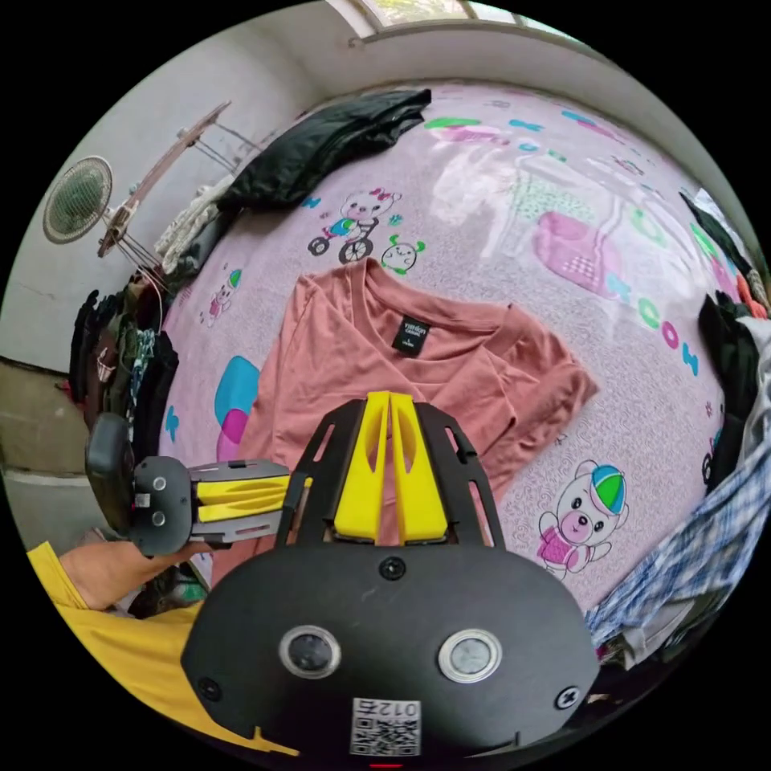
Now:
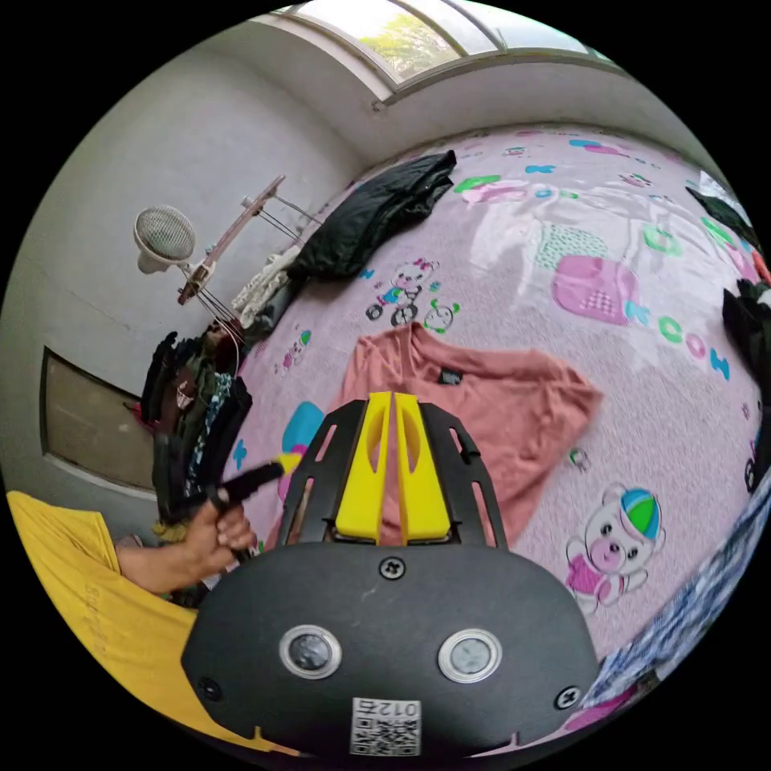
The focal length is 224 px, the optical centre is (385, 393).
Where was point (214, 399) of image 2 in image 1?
[137, 363]
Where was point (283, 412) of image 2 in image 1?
[213, 370]
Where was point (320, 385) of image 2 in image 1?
[253, 336]
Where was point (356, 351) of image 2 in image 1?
[296, 292]
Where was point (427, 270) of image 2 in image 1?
[387, 201]
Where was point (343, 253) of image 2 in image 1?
[285, 178]
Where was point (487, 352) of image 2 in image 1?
[460, 303]
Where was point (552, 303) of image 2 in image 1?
[533, 257]
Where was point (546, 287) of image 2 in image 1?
[526, 238]
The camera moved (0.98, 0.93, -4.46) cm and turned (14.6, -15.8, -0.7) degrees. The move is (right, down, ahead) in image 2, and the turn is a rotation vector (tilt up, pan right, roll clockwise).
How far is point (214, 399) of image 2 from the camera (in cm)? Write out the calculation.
In image 1: (137, 363)
Lens distortion: too large to triangulate
Estimated depth ~ 45.5 cm
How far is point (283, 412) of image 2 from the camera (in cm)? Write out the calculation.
In image 1: (213, 370)
Lens distortion: too large to triangulate
Estimated depth ~ 41.2 cm
